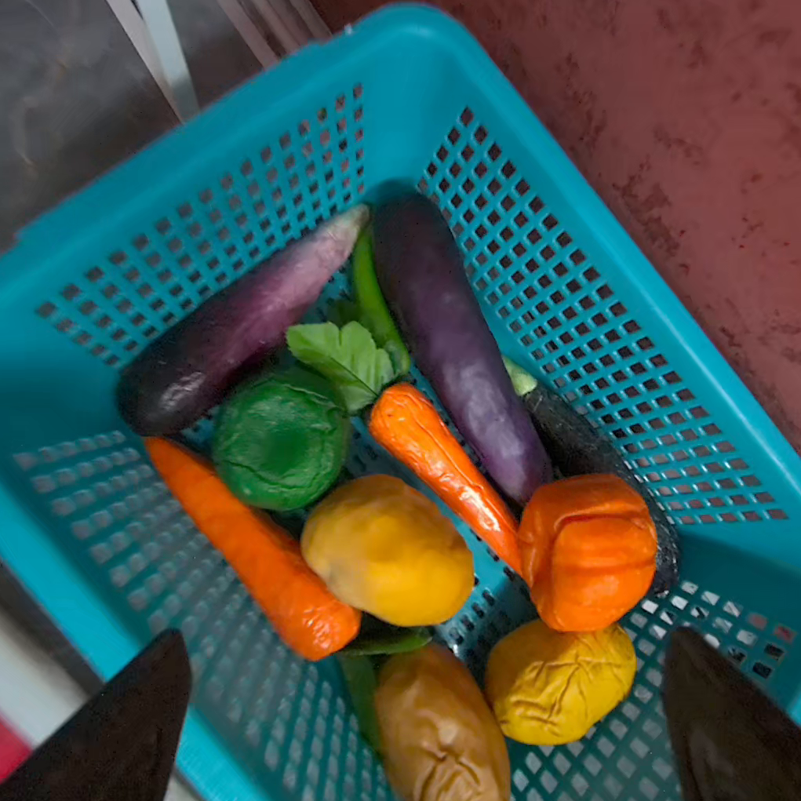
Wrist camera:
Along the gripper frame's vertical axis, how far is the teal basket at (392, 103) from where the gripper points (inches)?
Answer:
up: 3in
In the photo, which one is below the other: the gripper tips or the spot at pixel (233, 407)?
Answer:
the gripper tips
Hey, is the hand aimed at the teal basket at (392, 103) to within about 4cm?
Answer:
no
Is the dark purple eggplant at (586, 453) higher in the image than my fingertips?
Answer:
yes
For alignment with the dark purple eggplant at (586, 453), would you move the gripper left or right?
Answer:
right
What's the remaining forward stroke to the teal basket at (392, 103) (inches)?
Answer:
approximately 9in
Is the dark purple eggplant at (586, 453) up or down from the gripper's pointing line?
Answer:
down
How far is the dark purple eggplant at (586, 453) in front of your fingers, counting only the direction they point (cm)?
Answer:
approximately 19cm
